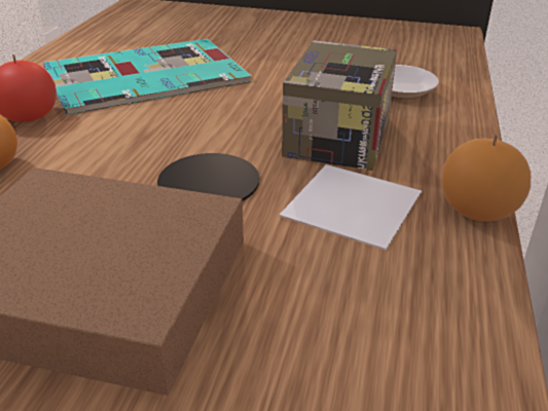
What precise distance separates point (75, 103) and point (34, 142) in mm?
87

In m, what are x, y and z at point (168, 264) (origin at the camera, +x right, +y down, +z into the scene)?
(-0.075, 0.042, 0.418)

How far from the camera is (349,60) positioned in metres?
0.641

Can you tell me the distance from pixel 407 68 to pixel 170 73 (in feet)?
1.077

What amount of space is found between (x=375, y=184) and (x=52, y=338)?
33.8cm

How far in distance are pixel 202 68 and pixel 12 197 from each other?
1.313 feet

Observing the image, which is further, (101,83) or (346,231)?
(101,83)

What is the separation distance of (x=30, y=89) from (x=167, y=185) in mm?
214

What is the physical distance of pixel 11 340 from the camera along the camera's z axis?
1.285 ft

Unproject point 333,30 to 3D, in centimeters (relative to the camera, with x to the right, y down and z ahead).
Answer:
(10.2, -29.9, 99.6)

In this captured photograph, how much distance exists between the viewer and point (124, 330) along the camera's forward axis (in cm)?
36.7

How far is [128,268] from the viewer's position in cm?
41.5

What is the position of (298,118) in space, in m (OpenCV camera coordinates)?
(0.026, -0.090, 0.607)

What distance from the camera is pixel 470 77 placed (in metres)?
0.829

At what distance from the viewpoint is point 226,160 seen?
2.045ft

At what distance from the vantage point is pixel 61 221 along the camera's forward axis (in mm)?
460

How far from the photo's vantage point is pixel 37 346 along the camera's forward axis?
38.8 centimetres

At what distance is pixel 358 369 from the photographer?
401mm

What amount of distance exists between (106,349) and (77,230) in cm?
11.5
